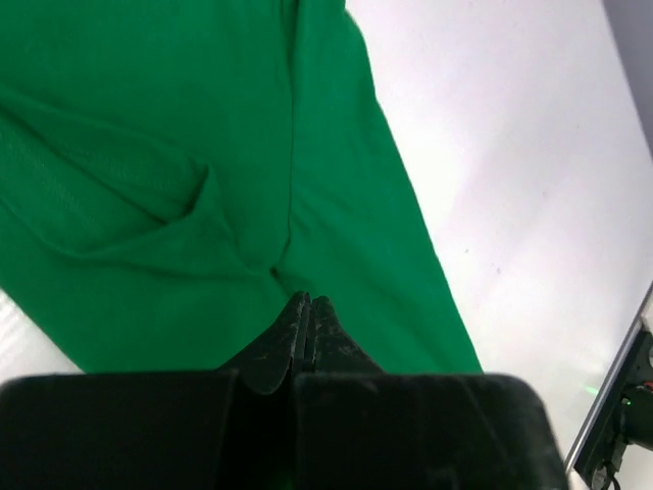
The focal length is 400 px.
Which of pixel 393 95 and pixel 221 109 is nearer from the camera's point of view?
pixel 221 109

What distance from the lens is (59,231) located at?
0.17 metres

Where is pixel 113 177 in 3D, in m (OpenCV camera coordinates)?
(-0.093, -0.032, 0.172)

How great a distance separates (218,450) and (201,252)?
17.0 centimetres

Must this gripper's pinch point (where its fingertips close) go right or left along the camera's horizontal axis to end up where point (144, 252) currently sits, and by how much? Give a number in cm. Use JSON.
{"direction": "left", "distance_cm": 7.8}

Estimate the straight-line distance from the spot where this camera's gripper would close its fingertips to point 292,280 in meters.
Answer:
0.08

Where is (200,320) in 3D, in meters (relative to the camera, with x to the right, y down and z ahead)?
(-0.065, 0.035, 0.201)

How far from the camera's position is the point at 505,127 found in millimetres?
322

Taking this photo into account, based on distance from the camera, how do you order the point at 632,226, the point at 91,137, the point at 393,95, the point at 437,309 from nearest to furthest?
the point at 91,137 < the point at 393,95 < the point at 437,309 < the point at 632,226

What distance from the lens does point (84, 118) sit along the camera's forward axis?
0.16m

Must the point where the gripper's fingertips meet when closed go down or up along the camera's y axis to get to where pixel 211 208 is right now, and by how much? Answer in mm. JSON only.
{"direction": "up", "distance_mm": 37}

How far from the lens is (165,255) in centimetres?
18.6

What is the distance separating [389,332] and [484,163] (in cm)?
15.3

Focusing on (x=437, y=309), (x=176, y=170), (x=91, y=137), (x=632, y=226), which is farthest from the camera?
(x=632, y=226)

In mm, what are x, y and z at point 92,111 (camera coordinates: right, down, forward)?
(-100, -58, 166)

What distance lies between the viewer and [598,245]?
0.42 m

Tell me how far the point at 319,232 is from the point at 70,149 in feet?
0.42

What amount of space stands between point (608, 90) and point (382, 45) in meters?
0.29

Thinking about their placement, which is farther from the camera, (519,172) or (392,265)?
(519,172)

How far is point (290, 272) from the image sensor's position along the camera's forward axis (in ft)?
0.74

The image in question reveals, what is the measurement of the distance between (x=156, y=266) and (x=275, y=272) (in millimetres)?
64

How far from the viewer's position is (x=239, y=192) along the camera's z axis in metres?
0.20

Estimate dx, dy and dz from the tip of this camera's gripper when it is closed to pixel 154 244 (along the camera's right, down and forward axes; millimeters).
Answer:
(-74, -19, 33)

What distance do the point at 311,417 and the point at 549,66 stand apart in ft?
1.34

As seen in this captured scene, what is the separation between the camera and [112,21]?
0.17 metres

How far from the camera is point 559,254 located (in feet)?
1.25

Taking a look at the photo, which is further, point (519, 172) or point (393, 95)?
point (519, 172)
